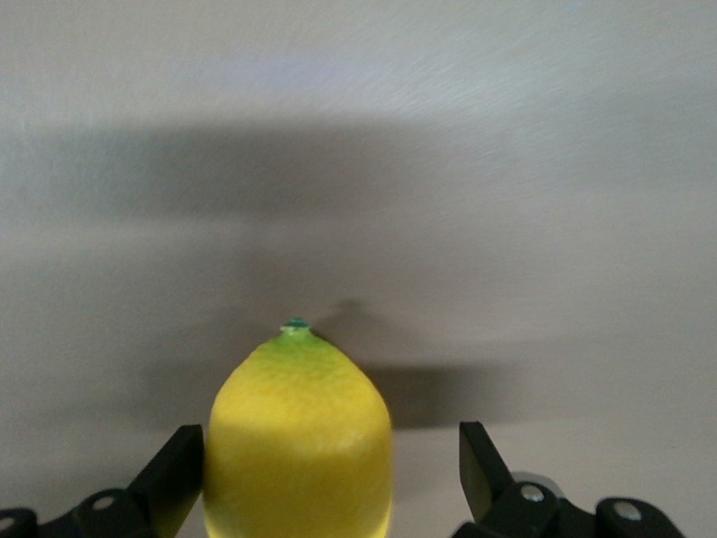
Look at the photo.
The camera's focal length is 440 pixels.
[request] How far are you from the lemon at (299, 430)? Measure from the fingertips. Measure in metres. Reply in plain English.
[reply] Measured from the fingertips, the lemon at (299, 430) is 0.051 meters away.
